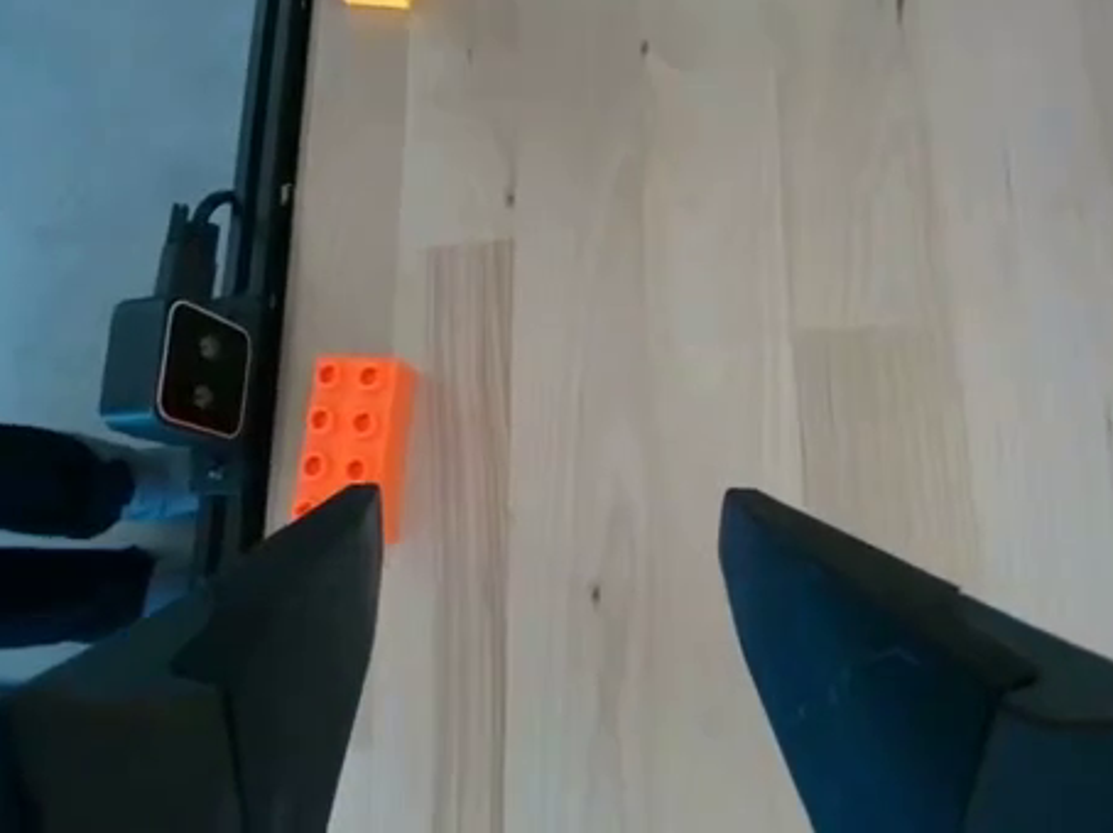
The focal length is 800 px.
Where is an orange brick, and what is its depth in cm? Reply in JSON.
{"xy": [351, 432], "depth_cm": 27.2}
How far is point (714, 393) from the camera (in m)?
0.260
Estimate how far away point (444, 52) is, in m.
0.324
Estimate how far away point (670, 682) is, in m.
0.244
